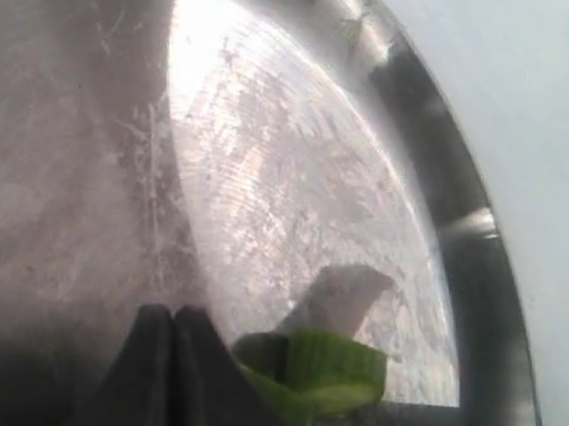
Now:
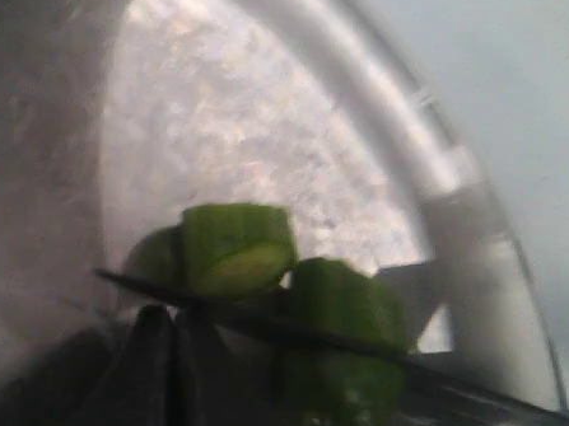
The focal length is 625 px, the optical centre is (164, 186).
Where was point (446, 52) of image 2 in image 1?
[522, 130]
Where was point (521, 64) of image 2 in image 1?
out of view
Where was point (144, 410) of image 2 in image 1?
on the gripper
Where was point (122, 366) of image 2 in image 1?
on the gripper
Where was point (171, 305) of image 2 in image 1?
moved
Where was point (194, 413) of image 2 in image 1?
on the gripper
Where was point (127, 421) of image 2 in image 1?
on the gripper
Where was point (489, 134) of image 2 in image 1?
[542, 203]
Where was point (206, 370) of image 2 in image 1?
on the gripper
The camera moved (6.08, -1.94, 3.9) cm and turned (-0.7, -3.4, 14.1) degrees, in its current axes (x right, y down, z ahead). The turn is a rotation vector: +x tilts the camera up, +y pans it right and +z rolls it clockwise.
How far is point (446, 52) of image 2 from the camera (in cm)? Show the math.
Same point in image 1: (522, 130)
Lens distortion: small
Corrected for the turn = (522, 130) rotated by (0.7, 3.4, -14.1) degrees = (547, 27)
Parallax in x = 547 − 446 = 101 px
Pixels from centre = 547 − 164 = 383 px
Depth = (focal length × move right − pixels from centre × move ahead) / parallax = (625 × 6.08 − 383 × 3.9) / 101 = (3800 − 1493.7) / 101 = 2306.3 / 101 = 22.8 cm
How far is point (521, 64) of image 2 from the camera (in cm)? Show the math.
Same point in image 1: out of view, so can't triangulate
Estimated depth ≈ 26.0 cm
